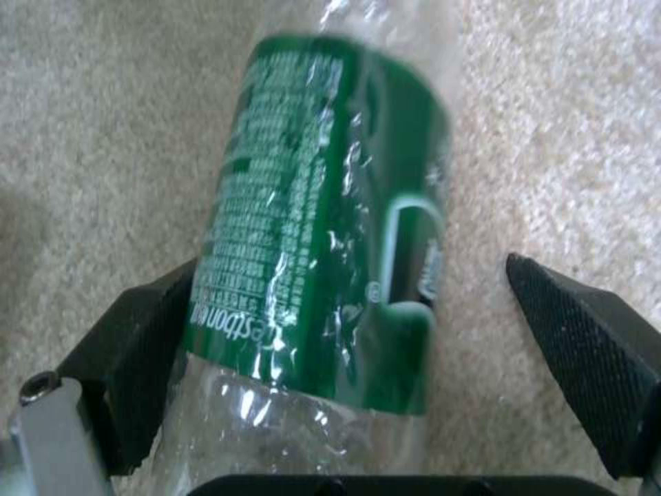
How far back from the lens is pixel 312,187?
The distance from the camera to pixel 312,187 is 8.6 cm.

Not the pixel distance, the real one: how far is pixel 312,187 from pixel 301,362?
The straight-line distance between pixel 312,187 and pixel 301,362 is 3.3 cm.

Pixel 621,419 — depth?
The distance from the camera to pixel 621,419 comes out to 7.6 cm.

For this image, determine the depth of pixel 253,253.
Pixel 253,253 sits 8.7 cm from the camera.

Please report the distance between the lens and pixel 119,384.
The distance from the camera to pixel 119,384 comes out to 7.3 cm.

